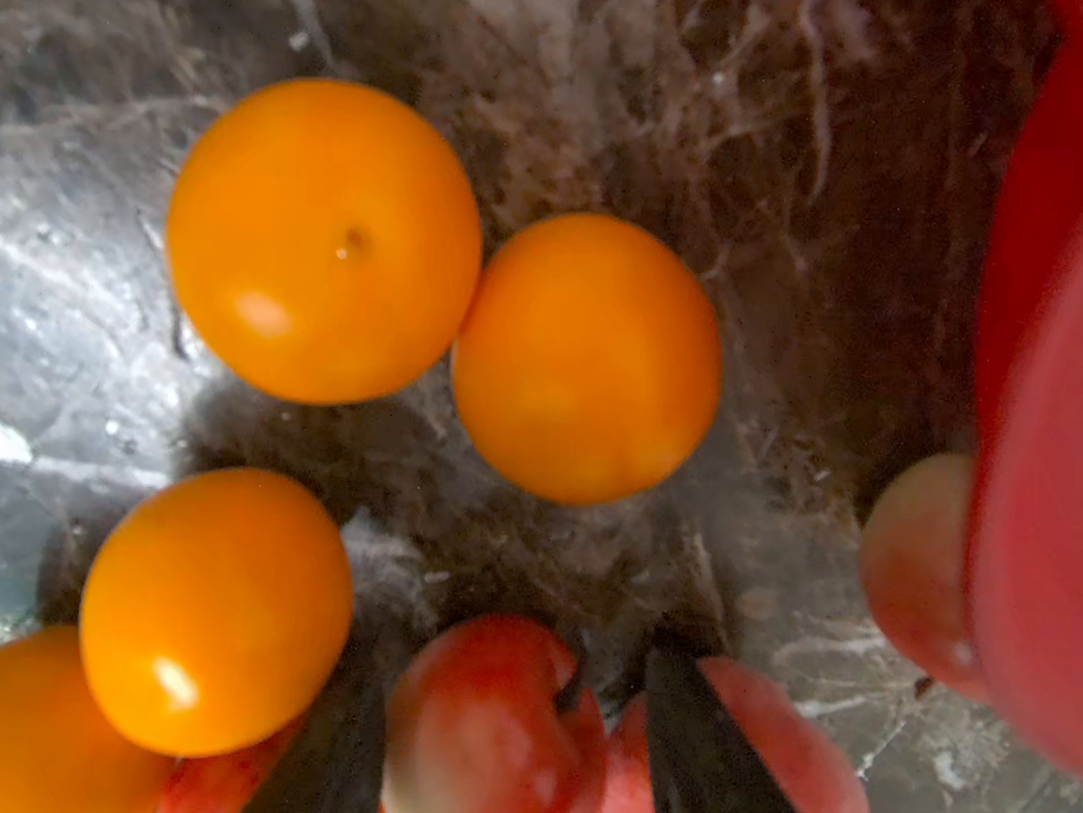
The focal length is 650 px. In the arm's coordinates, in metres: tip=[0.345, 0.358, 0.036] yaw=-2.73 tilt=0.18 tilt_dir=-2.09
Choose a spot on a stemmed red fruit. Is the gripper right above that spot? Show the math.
Stemmed red fruit: pixel (493, 777)
Where the gripper would land: (517, 693)
Offset right in the picture: about -0.005 m
Offset up in the picture: about -0.001 m
Picture right, in the arm's axes = (cos(yaw), sin(yaw)) = (cos(-2.73), sin(-2.73)) = (-0.916, -0.400)
Picture up, in the arm's axes = (-sin(yaw), cos(yaw)) = (0.400, -0.916)
Move = offset right * picture right + offset up * picture up = -0.005 * (-0.916, -0.400) + (-0.001) * (0.400, -0.916) = (0.004, 0.003) m
Target = tip + move = (0.345, 0.358) + (0.004, 0.003) = (0.349, 0.361) m
Distance to move = sqrt(0.004^2 + 0.003^2) = 0.005 m
Lined up (within 0.02 m)? 0.005 < 0.02, so yes
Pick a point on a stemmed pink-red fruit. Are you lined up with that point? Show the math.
Stemmed pink-red fruit: pixel (911, 556)
Where the gripper would land: (517, 693)
Offset right in the picture: about 0.063 m
Offset up in the picture: about 0.014 m
Picture right, in the arm's axes = (cos(yaw), sin(yaw)) = (cos(-2.73), sin(-2.73)) = (-0.916, -0.400)
Picture up, in the arm's axes = (-sin(yaw), cos(yaw)) = (0.400, -0.916)
Move = offset right * picture right + offset up * picture up = 0.063 * (-0.916, -0.400) + 0.014 * (0.400, -0.916) = (-0.052, -0.038) m
Target = tip + move = (0.345, 0.358) + (-0.052, -0.038) = (0.293, 0.320) m
Distance to move = sqrt((-0.052)^2 + (-0.038)^2) = 0.064 m
Lined up (within 0.02 m)? 0.064 >= 0.02, so no
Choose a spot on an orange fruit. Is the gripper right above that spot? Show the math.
Orange fruit: pixel (327, 239)
Where the gripper would land: (517, 693)
Offset right in the picture: about -0.020 m
Offset up in the picture: about 0.067 m
Picture right, in the arm's axes = (cos(yaw), sin(yaw)) = (cos(-2.73), sin(-2.73)) = (-0.916, -0.400)
Picture up, in the arm's axes = (-sin(yaw), cos(yaw)) = (0.400, -0.916)
Move = offset right * picture right + offset up * picture up = -0.020 * (-0.916, -0.400) + 0.067 * (0.400, -0.916) = (0.045, -0.053) m
Target = tip + move = (0.345, 0.358) + (0.045, -0.053) = (0.390, 0.305) m
Distance to move = sqrt(0.045^2 + (-0.053)^2) = 0.070 m
Lined up (within 0.02 m)? 0.070 >= 0.02, so no
